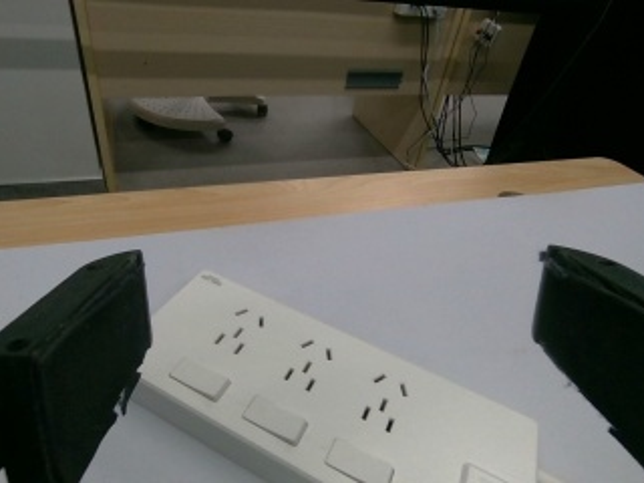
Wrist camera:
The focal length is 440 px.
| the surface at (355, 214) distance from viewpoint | 1.3 ft |
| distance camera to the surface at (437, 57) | 5.0 ft |
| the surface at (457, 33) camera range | 4.9 ft |
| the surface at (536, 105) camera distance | 4.7 ft |
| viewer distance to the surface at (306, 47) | 4.5 ft |
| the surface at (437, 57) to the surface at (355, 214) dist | 4.4 ft |
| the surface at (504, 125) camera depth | 5.0 ft |
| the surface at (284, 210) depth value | 1.4 ft |
